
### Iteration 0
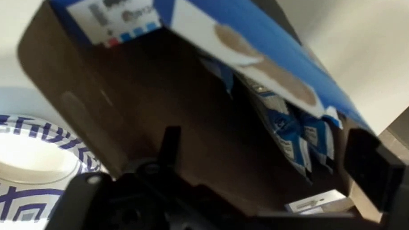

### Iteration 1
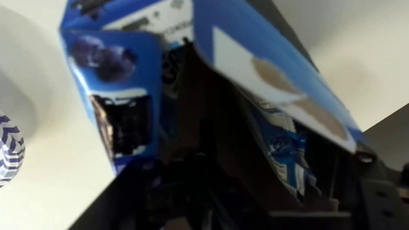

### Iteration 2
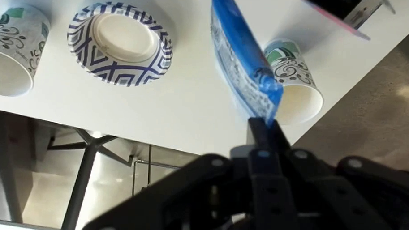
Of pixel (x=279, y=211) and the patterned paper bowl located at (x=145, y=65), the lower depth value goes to pixel (x=279, y=211).
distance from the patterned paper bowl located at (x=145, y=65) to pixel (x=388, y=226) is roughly four hundred eighty-three millimetres
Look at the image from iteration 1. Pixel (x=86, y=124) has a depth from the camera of three hundred fifteen millimetres.
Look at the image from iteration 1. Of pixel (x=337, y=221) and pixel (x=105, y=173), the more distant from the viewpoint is pixel (x=105, y=173).
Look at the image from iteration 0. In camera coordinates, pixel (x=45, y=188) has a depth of three hundred fifty-eight millimetres.
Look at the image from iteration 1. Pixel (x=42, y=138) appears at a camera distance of three hundred eighteen millimetres.
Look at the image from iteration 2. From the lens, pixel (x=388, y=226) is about eighty-one millimetres away.
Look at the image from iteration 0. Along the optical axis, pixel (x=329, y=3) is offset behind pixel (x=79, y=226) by one hundred eighty-eight millimetres.
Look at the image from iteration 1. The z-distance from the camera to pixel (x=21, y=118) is two hundred ninety-four millimetres.
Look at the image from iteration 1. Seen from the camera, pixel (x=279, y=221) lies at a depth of ninety-three millimetres.
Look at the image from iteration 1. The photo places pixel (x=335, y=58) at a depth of three hundred six millimetres.
